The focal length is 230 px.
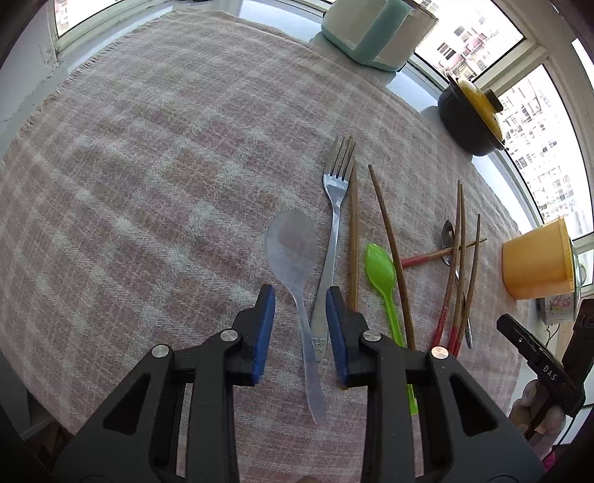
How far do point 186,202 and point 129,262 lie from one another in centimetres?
5.7

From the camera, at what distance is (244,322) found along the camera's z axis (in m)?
0.082

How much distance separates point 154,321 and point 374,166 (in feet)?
0.735

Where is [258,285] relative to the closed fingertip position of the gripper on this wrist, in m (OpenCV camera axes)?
(-0.025, -0.002, 0.013)

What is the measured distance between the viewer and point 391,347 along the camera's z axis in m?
0.069

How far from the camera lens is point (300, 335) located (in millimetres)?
143

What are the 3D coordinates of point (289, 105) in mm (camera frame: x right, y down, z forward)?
(-8, -125, 197)

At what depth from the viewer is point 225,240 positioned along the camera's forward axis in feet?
0.471

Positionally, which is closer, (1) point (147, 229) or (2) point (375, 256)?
(1) point (147, 229)

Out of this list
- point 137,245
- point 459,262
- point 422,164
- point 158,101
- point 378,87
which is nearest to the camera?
point 137,245

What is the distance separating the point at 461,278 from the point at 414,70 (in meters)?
0.467

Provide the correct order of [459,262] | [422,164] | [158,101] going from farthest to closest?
[422,164], [459,262], [158,101]

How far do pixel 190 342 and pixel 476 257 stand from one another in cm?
30.7

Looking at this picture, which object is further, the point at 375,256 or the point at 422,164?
the point at 422,164

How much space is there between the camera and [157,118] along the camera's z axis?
14.9cm

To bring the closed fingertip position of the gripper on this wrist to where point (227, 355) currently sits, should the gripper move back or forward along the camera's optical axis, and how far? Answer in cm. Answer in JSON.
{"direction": "back", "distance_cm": 6.7}

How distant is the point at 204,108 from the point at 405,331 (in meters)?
0.259

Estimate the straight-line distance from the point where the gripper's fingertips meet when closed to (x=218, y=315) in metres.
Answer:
0.051

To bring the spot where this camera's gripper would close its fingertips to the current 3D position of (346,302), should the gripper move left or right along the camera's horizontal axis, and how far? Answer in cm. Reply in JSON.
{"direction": "right", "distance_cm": 3.6}

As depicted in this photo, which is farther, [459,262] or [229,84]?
[459,262]

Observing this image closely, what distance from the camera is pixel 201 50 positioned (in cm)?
18.6

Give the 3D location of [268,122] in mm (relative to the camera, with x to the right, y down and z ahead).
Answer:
(-26, -98, 183)

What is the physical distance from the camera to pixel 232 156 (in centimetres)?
16.3

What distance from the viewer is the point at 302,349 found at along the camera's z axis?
0.140m

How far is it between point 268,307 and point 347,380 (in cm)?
4.6

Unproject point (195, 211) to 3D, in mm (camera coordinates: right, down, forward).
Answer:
(-69, -15, 142)

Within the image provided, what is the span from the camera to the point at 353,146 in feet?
0.681
